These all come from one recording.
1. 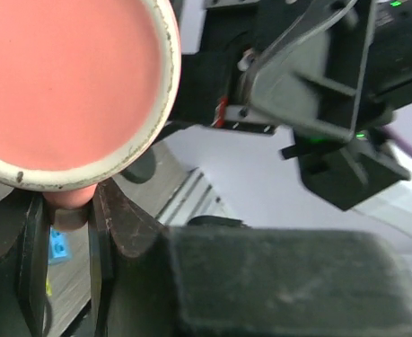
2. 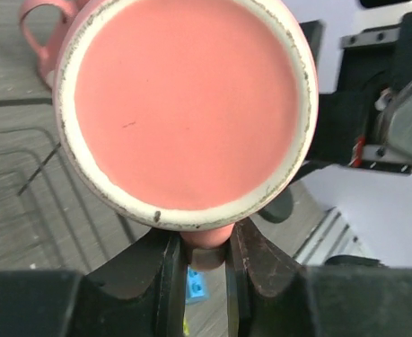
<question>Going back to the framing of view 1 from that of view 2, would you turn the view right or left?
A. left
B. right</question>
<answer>B.</answer>
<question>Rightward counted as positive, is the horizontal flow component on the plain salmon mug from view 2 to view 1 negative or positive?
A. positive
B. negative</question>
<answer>B.</answer>
